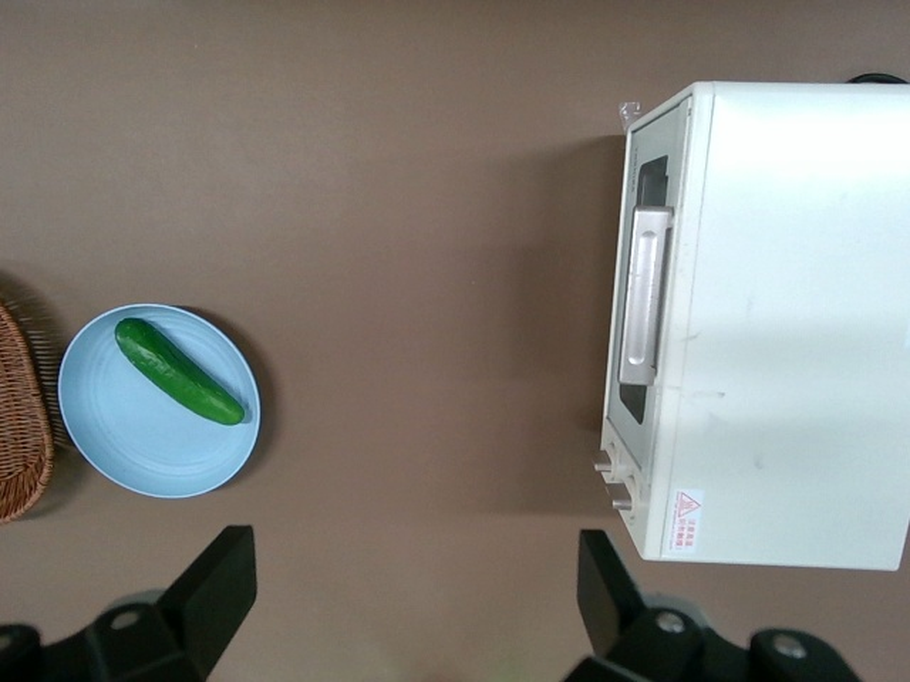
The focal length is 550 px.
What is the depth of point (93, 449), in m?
0.62
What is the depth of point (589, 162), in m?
0.56
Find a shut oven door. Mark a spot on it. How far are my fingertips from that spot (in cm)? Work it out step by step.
Where the fingertips would meet: pixel (427, 529), depth ≈ 15.5 cm
Shut oven door: pixel (643, 317), depth ≈ 40.7 cm
Forward = object depth − fingertip depth = 40.7 − 15.5 = 25.2 cm
Right of the fingertips ≈ 14.5 cm
Down from the fingertips ≈ -7.1 cm
Total distance = √(forward² + right² + down²) = √(25.2² + 14.5² + (-7.1)²) = 29.9 cm
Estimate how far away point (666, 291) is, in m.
0.40
